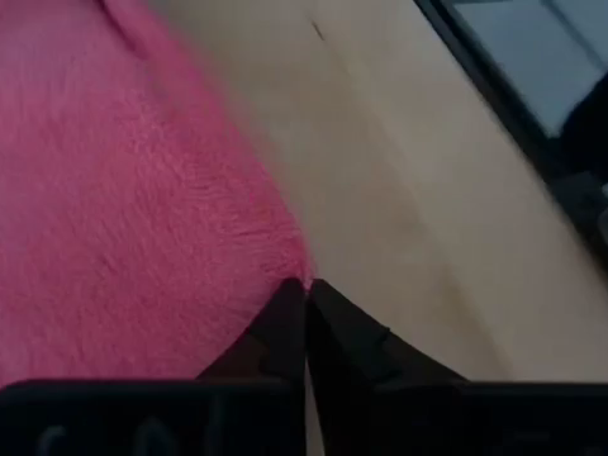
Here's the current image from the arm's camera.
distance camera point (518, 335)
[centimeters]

About 12.0 cm from the camera.

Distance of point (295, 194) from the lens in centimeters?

About 12.0 cm from the camera.

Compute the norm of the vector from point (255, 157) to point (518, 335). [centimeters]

It's about 9.1 cm.

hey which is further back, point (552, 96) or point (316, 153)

Point (552, 96), by depth.

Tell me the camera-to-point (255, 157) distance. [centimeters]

About 12.1 cm from the camera.

